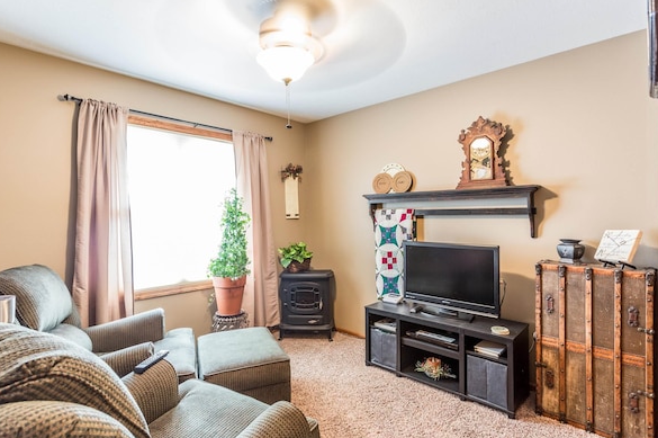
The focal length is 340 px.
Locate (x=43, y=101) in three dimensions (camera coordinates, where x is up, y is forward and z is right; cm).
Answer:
(87, 249, -212)

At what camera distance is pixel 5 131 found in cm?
234

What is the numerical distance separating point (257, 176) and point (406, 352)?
7.77 feet

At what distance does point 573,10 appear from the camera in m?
1.99

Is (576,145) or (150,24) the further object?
(576,145)

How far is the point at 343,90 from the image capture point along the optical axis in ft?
10.7

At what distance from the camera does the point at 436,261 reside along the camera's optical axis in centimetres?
291

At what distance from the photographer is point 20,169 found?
7.89 feet

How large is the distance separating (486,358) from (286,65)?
242 centimetres

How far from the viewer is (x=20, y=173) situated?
240 centimetres

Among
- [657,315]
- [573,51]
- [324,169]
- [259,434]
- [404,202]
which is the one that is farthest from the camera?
[324,169]

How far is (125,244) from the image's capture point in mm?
2811

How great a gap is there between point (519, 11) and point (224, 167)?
2.87 meters

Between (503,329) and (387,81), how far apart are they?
226 centimetres

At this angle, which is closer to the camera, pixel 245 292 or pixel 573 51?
pixel 573 51

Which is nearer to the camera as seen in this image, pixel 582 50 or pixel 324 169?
pixel 582 50

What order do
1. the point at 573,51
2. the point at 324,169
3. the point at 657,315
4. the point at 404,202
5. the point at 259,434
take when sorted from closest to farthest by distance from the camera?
1. the point at 259,434
2. the point at 657,315
3. the point at 573,51
4. the point at 404,202
5. the point at 324,169

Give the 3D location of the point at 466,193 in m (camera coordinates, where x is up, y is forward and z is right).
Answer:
(0.22, 2.90, 1.18)

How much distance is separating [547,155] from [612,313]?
3.93 ft

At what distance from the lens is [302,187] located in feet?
14.4

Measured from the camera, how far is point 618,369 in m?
2.05

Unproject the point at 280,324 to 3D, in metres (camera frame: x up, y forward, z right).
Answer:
(-1.19, 3.83, -0.55)

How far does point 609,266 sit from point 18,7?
3878 millimetres
